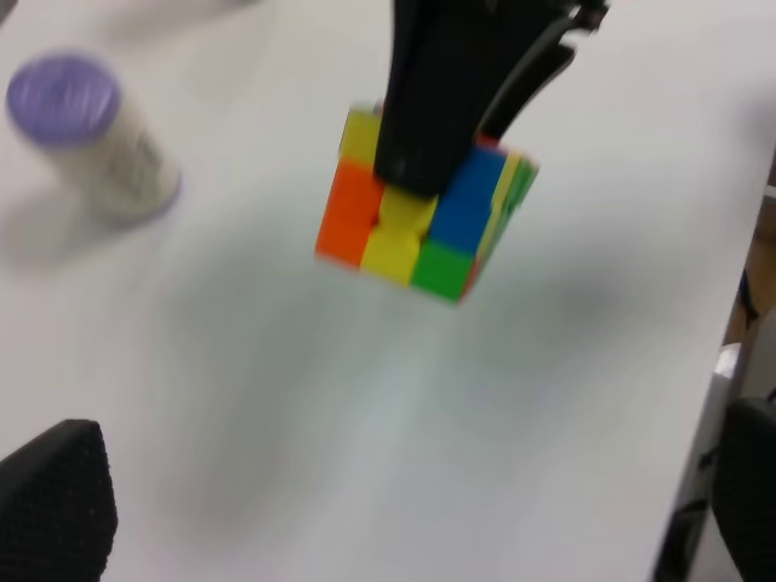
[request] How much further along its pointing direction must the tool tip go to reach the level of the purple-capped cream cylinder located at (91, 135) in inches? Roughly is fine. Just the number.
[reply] 12
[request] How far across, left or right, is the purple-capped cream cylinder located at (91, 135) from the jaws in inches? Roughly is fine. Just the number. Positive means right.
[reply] -6
